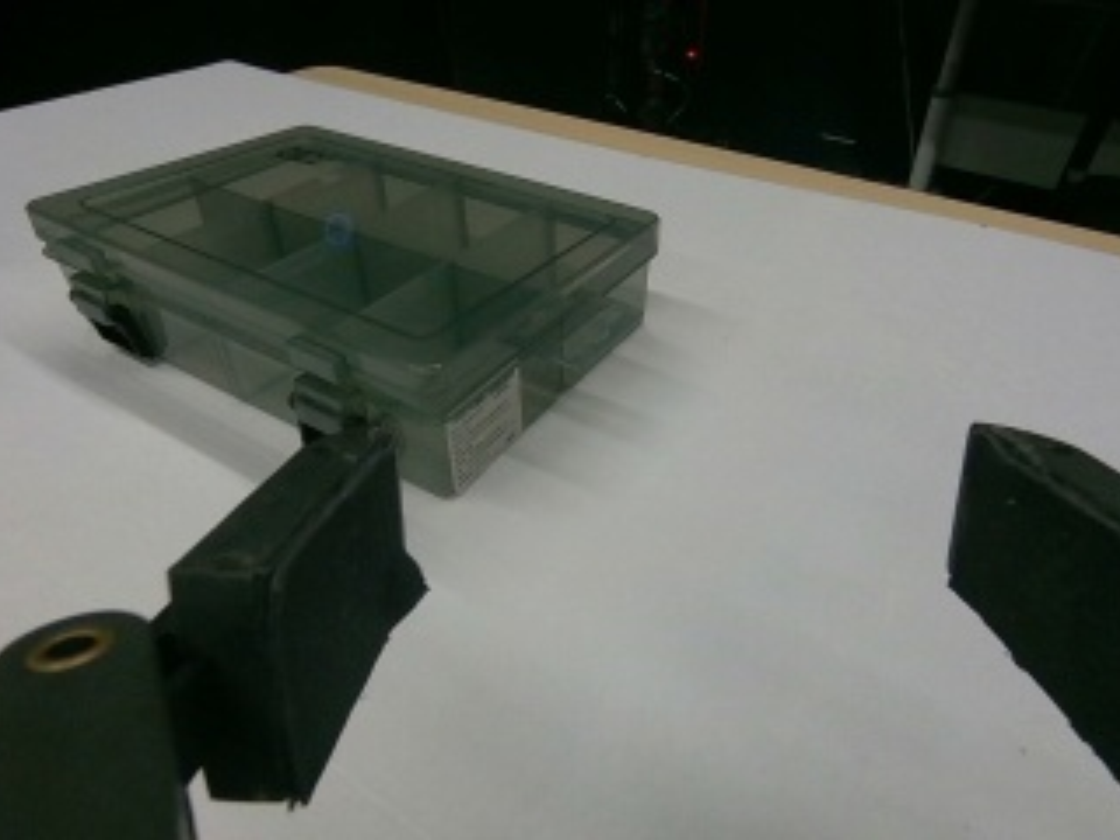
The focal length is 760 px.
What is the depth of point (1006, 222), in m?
0.459
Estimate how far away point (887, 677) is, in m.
0.189
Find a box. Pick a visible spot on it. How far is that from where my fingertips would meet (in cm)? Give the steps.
Where the fingertips would meet: at (671, 463), depth ~ 11.2 cm
Box: at (351, 243), depth ~ 28.9 cm
Ahead = object depth - fingertip depth = 28.9 - 11.2 = 17.7 cm
Right of the fingertips ~ -10.7 cm
Down from the fingertips ~ -7.3 cm
Straight-line distance = sqrt(ahead**2 + right**2 + down**2) = sqrt(17.7**2 + (-10.7)**2 + (-7.3)**2) = 21.9 cm
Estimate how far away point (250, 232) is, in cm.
30.4
